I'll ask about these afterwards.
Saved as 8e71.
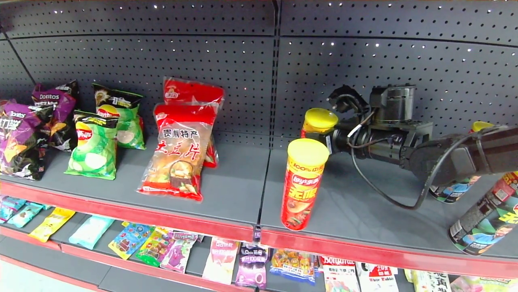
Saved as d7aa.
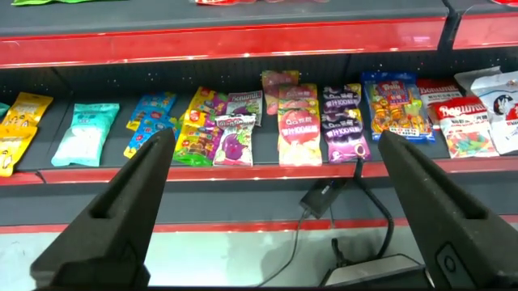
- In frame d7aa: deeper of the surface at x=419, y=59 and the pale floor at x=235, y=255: The pale floor at x=235, y=255
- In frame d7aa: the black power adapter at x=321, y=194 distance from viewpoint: 1025 mm
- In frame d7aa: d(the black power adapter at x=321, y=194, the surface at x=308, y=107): 420 mm
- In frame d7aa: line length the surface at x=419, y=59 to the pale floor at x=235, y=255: 937 mm
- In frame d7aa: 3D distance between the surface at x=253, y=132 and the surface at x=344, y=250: 657 mm
